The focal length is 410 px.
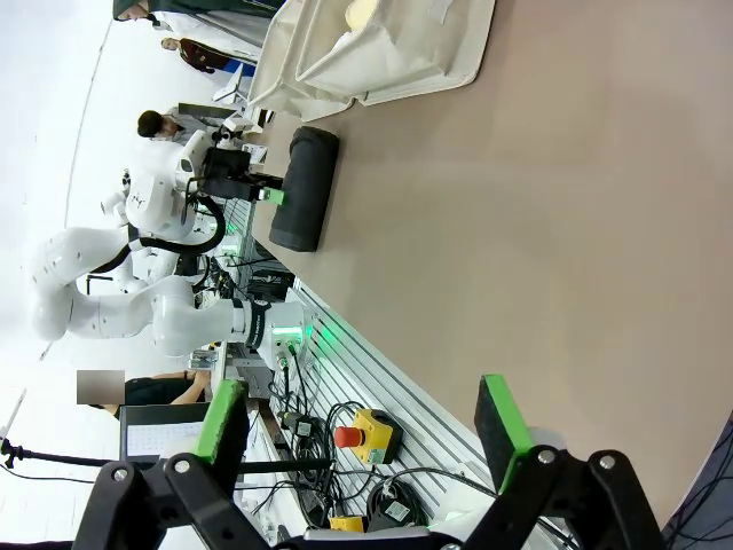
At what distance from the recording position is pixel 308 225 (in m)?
0.679

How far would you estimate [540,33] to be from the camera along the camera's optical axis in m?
0.314

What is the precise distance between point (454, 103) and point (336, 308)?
34.1 centimetres

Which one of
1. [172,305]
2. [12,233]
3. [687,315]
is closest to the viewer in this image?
[687,315]

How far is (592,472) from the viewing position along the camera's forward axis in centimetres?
8.9

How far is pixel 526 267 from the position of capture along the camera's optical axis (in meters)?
0.322

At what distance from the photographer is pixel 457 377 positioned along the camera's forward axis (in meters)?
0.377

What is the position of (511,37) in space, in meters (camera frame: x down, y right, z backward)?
(-0.248, 0.144, -0.347)

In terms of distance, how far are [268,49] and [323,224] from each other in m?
0.449

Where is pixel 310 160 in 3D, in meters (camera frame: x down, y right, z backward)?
(-0.200, -0.093, -0.651)

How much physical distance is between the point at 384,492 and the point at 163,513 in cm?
64.9

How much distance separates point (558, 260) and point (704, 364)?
0.139 m

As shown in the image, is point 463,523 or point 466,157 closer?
point 466,157

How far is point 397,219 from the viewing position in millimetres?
497

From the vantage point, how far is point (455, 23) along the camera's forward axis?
1.228ft

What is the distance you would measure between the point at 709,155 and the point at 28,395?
550.9 centimetres

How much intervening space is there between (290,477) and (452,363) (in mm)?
843

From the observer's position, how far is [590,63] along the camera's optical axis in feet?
0.885

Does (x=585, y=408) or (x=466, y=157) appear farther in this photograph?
(x=466, y=157)

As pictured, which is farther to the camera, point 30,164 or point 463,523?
point 30,164

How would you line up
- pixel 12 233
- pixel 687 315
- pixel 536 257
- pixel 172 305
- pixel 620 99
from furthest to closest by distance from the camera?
pixel 12 233
pixel 172 305
pixel 536 257
pixel 620 99
pixel 687 315

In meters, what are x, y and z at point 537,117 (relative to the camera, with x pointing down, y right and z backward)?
(-0.145, 0.148, -0.320)

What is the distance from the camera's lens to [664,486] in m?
0.191
